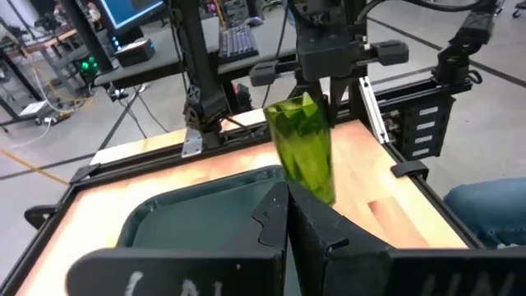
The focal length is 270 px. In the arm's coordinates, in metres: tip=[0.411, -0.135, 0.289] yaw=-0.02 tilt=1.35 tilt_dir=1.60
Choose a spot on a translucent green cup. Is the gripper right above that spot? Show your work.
Translucent green cup: pixel (306, 148)
Going straight down, the gripper lands: below the picture
Error right in the picture ≈ 0.016 m
Error up in the picture ≈ 0.201 m
Picture right, in the arm's axes = (cos(yaw), sin(yaw)) = (cos(-0.02), sin(-0.02)) = (1.000, -0.020)
Picture up, in the arm's axes = (-sin(yaw), cos(yaw)) = (0.020, 1.000)
Move = error right * picture right + error up * picture up = 0.016 * (1.000, -0.020) + 0.201 * (0.020, 1.000) = (0.020, 0.201) m
New position = tip + move = (0.411, -0.135) + (0.020, 0.201) = (0.431, 0.066) m
Length of the move = sqrt(0.020^2 + 0.201^2) = 0.202 m
Lined up (within 0.02 m)? 0.202 >= 0.02, so no
